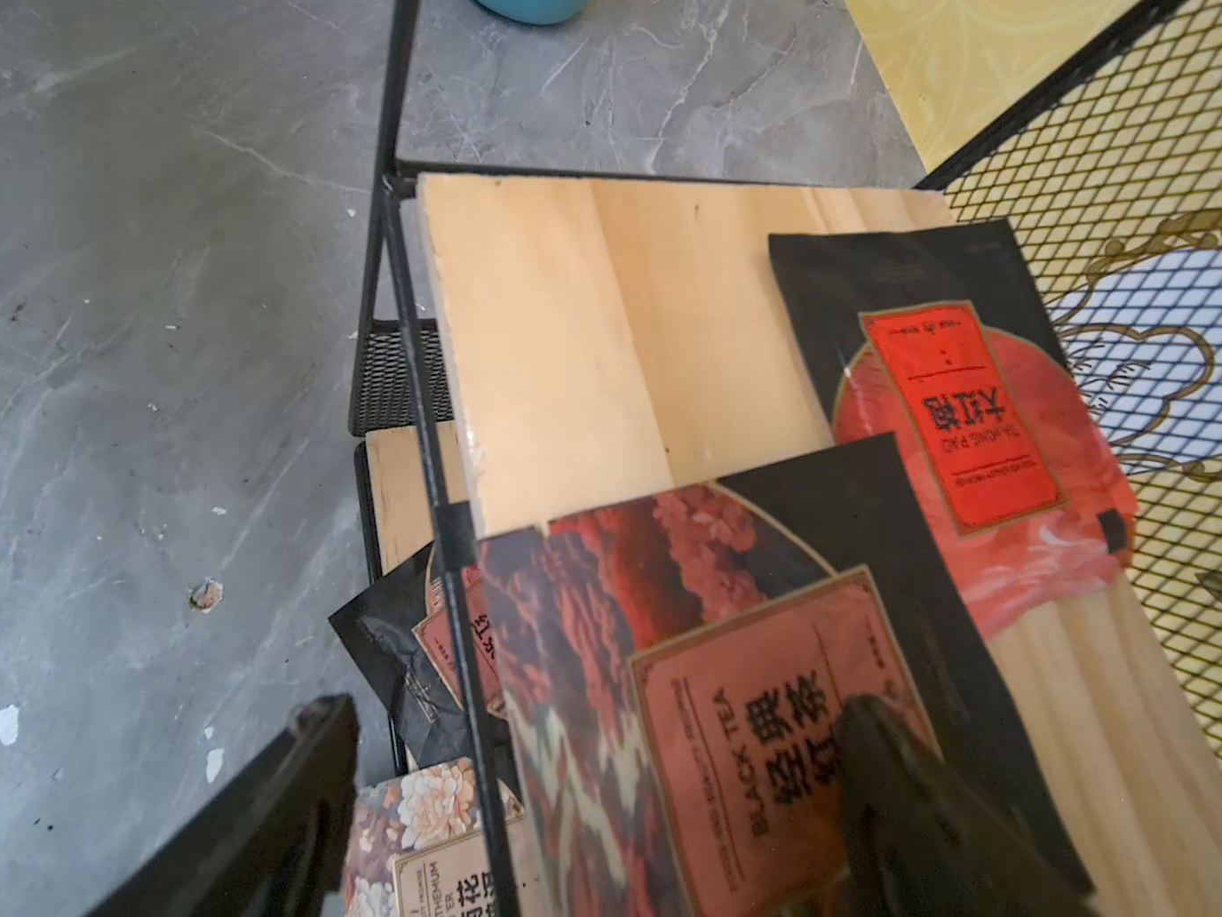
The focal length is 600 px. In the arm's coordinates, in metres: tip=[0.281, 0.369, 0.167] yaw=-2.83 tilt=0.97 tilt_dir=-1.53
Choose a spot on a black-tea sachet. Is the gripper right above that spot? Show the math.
Black-tea sachet: pixel (728, 682)
Spot straight below the gripper: (587, 729)
Error right in the picture ~ 0.019 m
Error up in the picture ~ 0.007 m
Picture right, in the arm's axes = (cos(yaw), sin(yaw)) = (cos(-2.83), sin(-2.83)) = (-0.952, -0.307)
Picture up, in the arm's axes = (-sin(yaw), cos(yaw)) = (0.307, -0.952)
Move = error right * picture right + error up * picture up = 0.019 * (-0.952, -0.307) + 0.007 * (0.307, -0.952) = (-0.016, -0.012) m
New position = tip + move = (0.281, 0.369) + (-0.016, -0.012) = (0.265, 0.357) m
Distance to move = sqrt((-0.016)**2 + (-0.012)**2) = 0.02000 m
Lined up (within 0.02 m)? 0.02000 >= 0.02, so no
